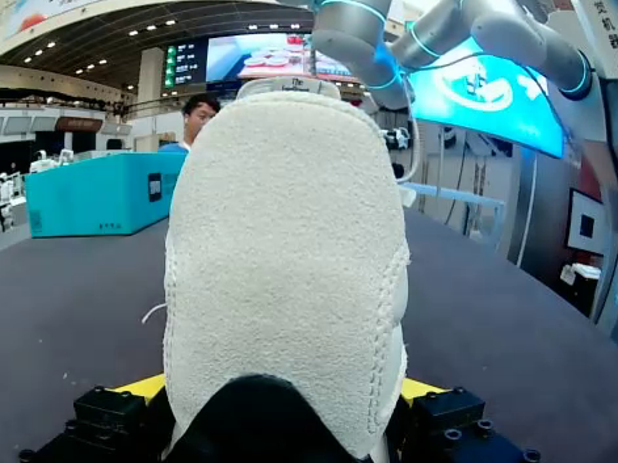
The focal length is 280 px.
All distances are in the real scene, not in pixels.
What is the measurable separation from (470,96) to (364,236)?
1697 mm

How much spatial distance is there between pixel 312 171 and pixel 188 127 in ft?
5.070

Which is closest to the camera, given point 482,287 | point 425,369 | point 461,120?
point 425,369

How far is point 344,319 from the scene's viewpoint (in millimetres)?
59

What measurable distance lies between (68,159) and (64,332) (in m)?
6.411

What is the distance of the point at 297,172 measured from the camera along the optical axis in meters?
0.065

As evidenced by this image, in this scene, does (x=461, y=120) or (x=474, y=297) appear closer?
(x=474, y=297)

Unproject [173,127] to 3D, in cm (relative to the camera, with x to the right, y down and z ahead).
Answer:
(-324.6, -270.2, 600.1)

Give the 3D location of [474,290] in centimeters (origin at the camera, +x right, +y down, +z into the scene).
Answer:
(18.7, 5.8, 26.7)

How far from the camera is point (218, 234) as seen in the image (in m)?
0.062

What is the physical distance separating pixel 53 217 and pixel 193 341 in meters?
0.563

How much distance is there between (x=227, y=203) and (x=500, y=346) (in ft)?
0.719

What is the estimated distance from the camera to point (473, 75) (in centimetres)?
121.1

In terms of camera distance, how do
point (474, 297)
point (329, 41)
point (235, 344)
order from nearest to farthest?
point (235, 344)
point (474, 297)
point (329, 41)

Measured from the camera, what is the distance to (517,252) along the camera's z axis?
4.900 feet

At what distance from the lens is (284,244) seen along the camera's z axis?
0.202 feet

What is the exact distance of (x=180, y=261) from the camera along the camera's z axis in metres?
0.063

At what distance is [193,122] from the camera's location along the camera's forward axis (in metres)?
1.329

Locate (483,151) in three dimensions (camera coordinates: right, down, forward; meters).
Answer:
(2.368, -1.160, 3.126)

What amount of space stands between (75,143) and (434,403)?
7.740 meters

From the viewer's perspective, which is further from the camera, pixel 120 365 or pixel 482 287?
pixel 482 287

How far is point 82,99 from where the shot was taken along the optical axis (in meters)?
4.796

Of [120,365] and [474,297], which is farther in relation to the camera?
[474,297]
